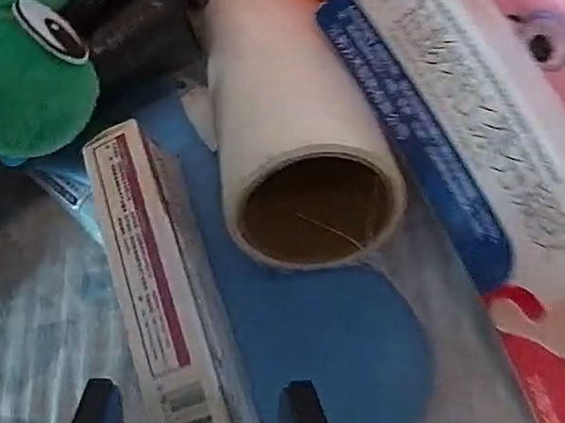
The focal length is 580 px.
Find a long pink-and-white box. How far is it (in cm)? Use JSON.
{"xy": [175, 319], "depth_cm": 13.4}
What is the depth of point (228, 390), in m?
0.13
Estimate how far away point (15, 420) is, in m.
0.17
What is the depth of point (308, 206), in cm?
15.9
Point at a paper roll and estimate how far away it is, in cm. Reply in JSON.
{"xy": [307, 131], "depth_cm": 13.4}
